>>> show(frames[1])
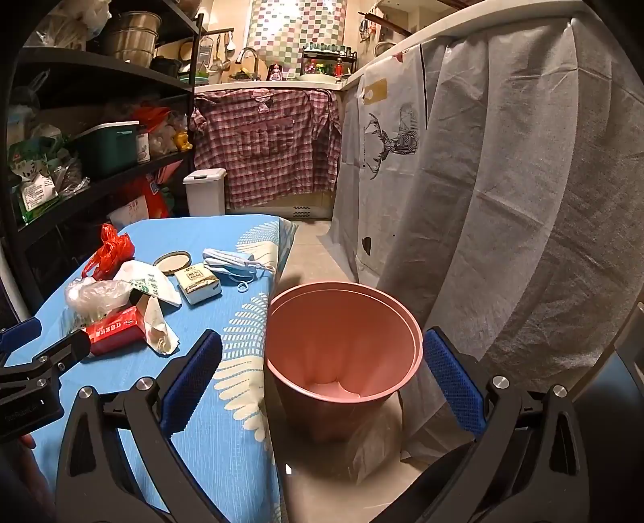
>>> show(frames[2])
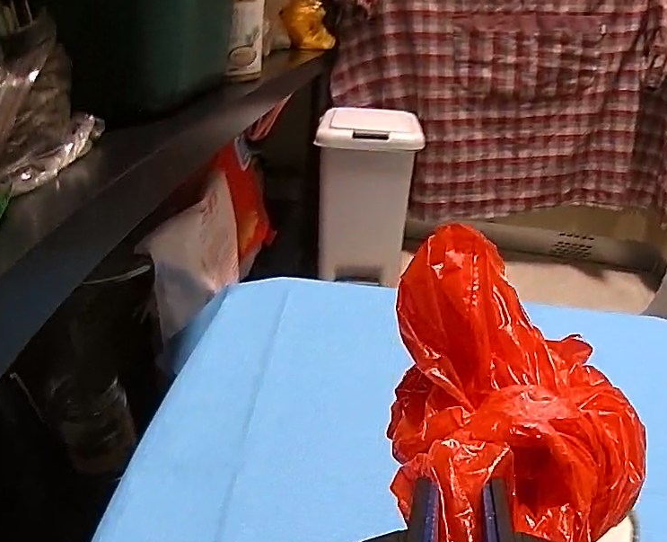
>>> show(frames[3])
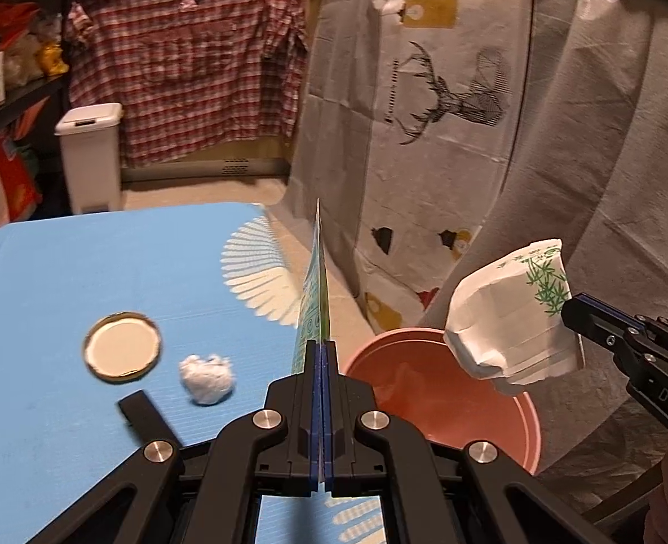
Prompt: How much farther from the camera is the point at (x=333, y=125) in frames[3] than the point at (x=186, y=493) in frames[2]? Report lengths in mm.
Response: 579 millimeters

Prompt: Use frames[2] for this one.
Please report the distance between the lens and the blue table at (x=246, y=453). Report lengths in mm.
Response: 334 millimeters

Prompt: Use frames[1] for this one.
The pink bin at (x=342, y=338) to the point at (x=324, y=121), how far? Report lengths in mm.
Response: 1092 millimeters

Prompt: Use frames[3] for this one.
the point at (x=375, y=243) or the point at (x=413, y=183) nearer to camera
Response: the point at (x=413, y=183)

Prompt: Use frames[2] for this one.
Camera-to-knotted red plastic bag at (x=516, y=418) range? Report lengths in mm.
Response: 123 millimeters

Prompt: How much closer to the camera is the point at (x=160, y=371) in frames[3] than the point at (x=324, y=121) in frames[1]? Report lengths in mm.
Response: 860 millimeters

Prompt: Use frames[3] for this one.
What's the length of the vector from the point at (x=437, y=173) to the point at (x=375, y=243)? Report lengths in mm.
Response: 227 millimeters

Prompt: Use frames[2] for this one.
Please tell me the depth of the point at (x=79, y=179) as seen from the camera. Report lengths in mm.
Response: 332 millimeters

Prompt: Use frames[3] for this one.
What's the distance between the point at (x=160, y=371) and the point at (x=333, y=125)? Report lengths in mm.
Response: 798 millimeters

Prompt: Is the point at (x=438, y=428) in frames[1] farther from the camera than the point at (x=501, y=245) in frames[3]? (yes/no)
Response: no

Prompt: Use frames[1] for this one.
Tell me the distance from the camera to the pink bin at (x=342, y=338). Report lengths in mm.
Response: 494 millimeters

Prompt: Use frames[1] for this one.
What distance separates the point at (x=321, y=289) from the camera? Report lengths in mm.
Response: 455 millimeters

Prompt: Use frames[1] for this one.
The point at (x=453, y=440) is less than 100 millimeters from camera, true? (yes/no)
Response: no

